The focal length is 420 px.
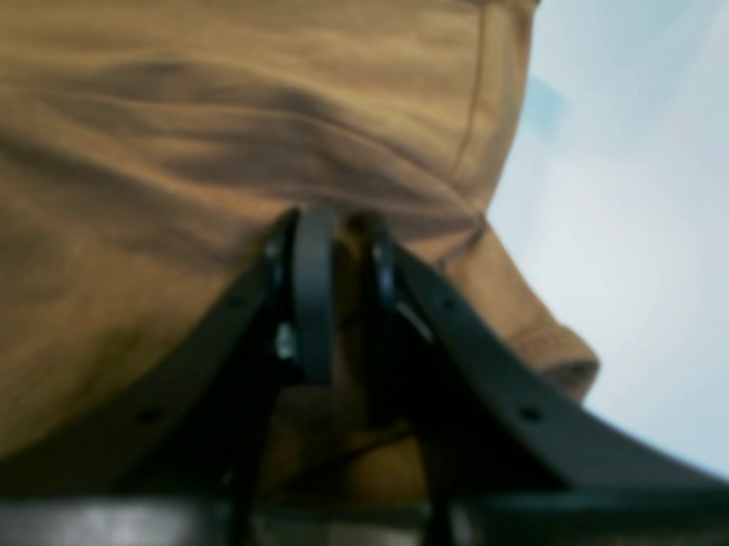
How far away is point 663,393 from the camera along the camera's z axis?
0.138 metres

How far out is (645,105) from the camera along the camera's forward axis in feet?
0.582

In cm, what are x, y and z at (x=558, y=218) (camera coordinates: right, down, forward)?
(6.7, -1.9, 14.8)

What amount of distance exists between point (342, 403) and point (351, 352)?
13 mm

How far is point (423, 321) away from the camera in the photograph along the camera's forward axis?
8.0 cm

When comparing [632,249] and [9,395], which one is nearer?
[9,395]

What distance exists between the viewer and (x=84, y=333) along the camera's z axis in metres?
0.096

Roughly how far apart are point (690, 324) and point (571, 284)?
47 millimetres

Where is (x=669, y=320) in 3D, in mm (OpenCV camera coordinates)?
(104, 16, 147)

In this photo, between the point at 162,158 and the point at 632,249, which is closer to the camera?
the point at 162,158

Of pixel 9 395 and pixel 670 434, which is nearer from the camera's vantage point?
pixel 9 395

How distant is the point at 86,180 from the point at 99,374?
50 mm

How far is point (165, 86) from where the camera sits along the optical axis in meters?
0.114

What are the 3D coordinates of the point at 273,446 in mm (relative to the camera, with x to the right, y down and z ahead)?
(-21, 40, 95)

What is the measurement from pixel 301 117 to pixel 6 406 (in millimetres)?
100

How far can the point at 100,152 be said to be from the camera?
10.6cm

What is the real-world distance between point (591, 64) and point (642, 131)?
35 millimetres

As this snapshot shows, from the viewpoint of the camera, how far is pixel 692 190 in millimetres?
169

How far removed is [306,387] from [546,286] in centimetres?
8.6

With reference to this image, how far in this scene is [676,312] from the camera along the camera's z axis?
0.488ft

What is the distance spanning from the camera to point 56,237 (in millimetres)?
100
